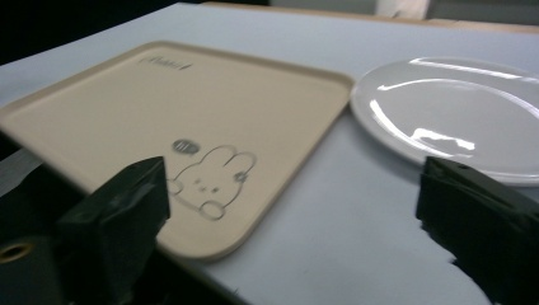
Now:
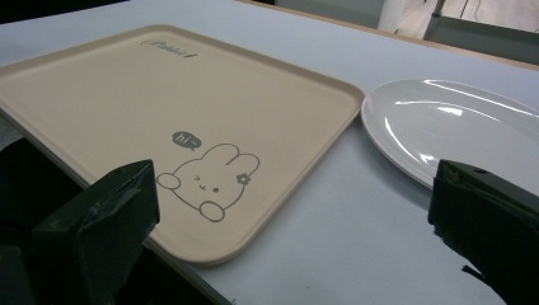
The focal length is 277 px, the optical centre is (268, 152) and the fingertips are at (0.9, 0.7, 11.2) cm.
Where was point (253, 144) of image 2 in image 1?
[248, 143]
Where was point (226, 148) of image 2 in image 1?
[223, 150]
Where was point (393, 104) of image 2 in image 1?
[383, 88]
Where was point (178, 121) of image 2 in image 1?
[178, 130]
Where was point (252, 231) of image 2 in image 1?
[250, 224]
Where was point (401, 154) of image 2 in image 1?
[392, 137]
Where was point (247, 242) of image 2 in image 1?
[245, 234]
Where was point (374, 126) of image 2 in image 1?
[365, 112]
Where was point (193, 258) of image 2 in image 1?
[196, 254]
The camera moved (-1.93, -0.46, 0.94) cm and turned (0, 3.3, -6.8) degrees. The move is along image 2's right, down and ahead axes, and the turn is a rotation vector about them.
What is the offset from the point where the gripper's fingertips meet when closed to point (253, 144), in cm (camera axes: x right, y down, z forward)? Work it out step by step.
Match in image 1: (248, 143)
Lens distortion: small
Without the rotation = (248, 143) rotated by (0, -3.3, 6.8) degrees = (233, 140)
Parallax in x = 233 - 253 = -20 px
Pixels from centre = 233 - 268 = -35 px
Depth = (focal length * move right - pixels from centre * move ahead) / parallax = (277 * (-1.93) - (-35) * 0.94) / (-20) = (-534.61 - (-32.9)) / (-20) = -501.71 / (-20) = 25.1 cm
Right of the camera = (x - centre x) * depth / focal length = (253 - 268) * 25.1 / 277 = -1.4 cm
Down from the camera = (y - centre y) * depth / focal length = (144 - 152) * 25.1 / 277 = -0.7 cm
Offset = (right, down, depth) - fingertips = (-1.4, -0.7, 25.1) - (0.9, 0.7, 11.2) = (-2.3, -1.4, 13.9) cm
Between the fingers? no
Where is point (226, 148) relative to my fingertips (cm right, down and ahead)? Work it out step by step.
Match in image 1: (223, 150)
Lens distortion: small
Without the rotation = (223, 150) rotated by (0, -3.3, 6.8) degrees = (207, 144)
Parallax in x = 207 - 226 = -19 px
Pixels from centre = 207 - 268 = -61 px
Depth = (focal length * move right - pixels from centre * move ahead) / parallax = (277 * (-1.93) - (-61) * 0.94) / (-19) = (-534.61 - (-57.34)) / (-19) = -477.27 / (-19) = 25.1 cm
Right of the camera = (x - centre x) * depth / focal length = (226 - 268) * 25.1 / 277 = -3.8 cm
Down from the camera = (y - centre y) * depth / focal length = (148 - 152) * 25.1 / 277 = -0.4 cm
Offset = (right, down, depth) - fingertips = (-3.8, -0.4, 25.1) - (0.9, 0.7, 11.2) = (-4.7, -1.1, 13.9) cm
Between the fingers? no
